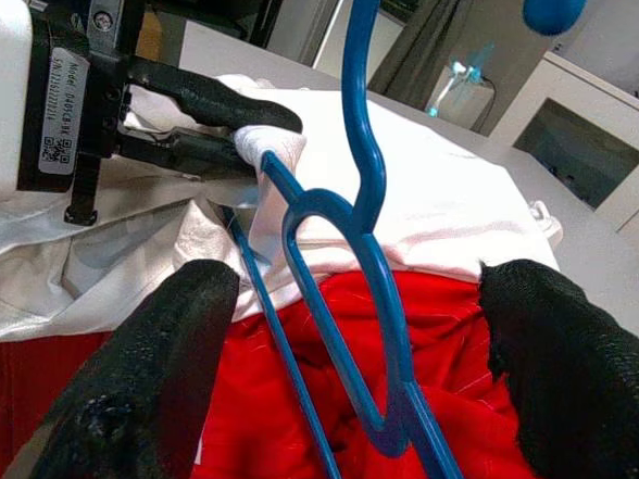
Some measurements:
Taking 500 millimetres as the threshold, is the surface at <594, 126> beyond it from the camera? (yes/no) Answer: Yes.
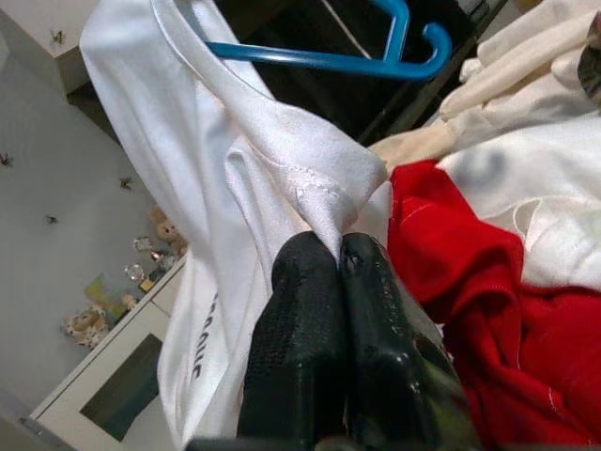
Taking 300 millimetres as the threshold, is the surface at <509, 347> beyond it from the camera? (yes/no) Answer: No.
